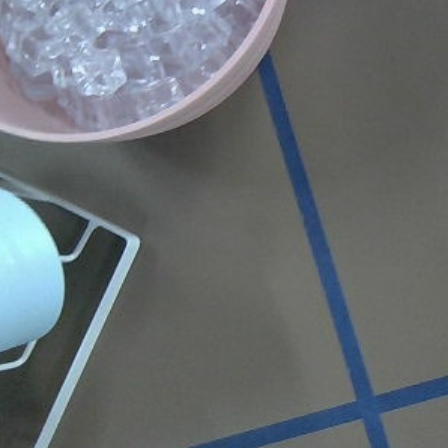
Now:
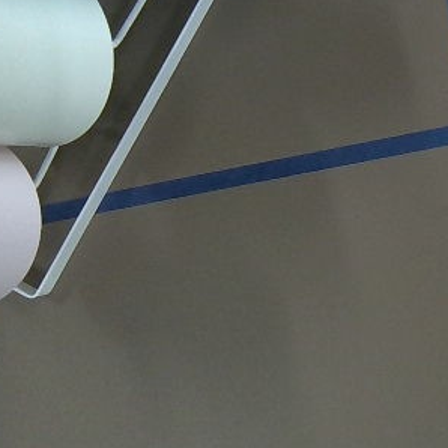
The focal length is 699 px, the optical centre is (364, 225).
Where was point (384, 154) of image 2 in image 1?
[279, 437]
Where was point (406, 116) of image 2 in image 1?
[297, 400]
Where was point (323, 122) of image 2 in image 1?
[221, 411]
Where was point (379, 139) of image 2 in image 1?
[274, 423]
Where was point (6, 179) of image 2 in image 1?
out of view
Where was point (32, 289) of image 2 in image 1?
out of view
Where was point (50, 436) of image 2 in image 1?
out of view
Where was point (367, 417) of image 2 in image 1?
out of view
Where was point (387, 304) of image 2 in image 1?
out of view
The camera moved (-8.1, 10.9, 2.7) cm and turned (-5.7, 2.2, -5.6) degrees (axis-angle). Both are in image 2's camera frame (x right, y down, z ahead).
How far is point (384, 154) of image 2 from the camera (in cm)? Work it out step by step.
In image 1: (279, 437)
Lens distortion: small
With the camera's turn undone = (279, 437) rotated by (5.7, -2.2, 5.6) degrees = (237, 354)
Disparity in y = 354 - 154 = 200 px
Pixels from centre = 354 - 225 = 129 px
Depth = (focal length * move down - pixels from centre * move ahead) / disparity = (699 * 10.9 - 129 * 2.7) / 200 = (7619.1 - 348.3) / 200 = 7270.8 / 200 = 36.4 cm
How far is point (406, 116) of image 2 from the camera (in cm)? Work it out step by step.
In image 1: (297, 400)
Lens distortion: small
With the camera's turn undone = (297, 400) rotated by (5.7, -2.2, 5.6) degrees = (258, 320)
Disparity in y = 320 - 116 = 204 px
Pixels from centre = 320 - 225 = 95 px
Depth = (focal length * move down - pixels from centre * move ahead) / disparity = (699 * 10.9 - 95 * 2.7) / 204 = (7619.1 - 256.5) / 204 = 7362.6 / 204 = 36.1 cm
